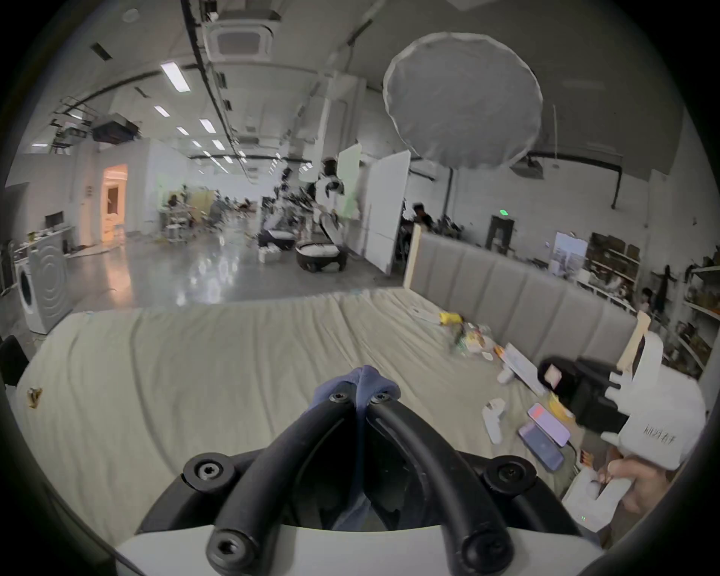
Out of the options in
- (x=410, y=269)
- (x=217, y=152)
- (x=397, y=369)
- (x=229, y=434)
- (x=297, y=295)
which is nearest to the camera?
(x=229, y=434)

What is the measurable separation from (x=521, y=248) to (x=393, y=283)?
210.50 inches

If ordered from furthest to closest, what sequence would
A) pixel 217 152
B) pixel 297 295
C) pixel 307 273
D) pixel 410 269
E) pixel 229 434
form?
pixel 217 152 > pixel 307 273 > pixel 297 295 > pixel 410 269 > pixel 229 434

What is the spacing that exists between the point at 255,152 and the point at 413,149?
7.102m

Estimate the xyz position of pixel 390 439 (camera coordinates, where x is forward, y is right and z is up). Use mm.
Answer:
(69, 12, -58)

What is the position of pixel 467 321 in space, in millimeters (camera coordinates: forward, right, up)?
(870, 478, -148)

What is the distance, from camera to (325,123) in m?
4.750

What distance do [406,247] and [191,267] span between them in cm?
396.3

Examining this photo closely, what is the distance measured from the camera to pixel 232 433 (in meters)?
0.316

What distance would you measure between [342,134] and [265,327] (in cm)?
626.4

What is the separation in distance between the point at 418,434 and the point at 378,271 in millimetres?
3272

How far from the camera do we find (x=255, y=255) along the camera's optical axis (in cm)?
337.8

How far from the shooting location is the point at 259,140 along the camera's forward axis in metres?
5.545

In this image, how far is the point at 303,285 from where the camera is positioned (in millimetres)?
2429

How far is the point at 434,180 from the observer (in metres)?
7.109

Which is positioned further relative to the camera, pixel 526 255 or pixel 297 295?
pixel 526 255

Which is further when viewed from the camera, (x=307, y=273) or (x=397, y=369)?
(x=307, y=273)

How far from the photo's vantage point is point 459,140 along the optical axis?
904 mm

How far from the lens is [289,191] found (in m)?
3.412

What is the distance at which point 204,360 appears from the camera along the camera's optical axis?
48.1 centimetres

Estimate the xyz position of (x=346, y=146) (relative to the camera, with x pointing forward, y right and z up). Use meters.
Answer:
(5.305, -0.380, 4.057)

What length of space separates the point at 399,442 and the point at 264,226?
4217mm

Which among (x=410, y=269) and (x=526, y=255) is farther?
(x=526, y=255)
